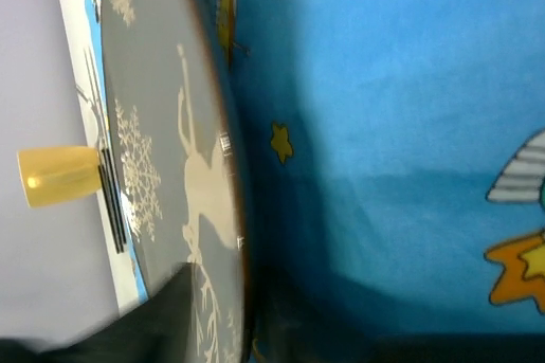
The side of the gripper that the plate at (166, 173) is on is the left.
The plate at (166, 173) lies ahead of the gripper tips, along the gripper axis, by 84 millimeters.
